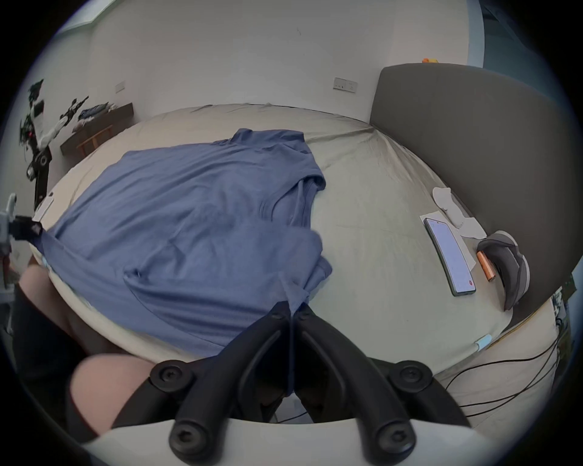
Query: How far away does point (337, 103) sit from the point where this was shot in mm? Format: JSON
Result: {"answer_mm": 1054}
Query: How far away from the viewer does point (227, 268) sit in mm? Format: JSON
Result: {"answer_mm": 172}
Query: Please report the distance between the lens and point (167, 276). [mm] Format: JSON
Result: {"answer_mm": 153}
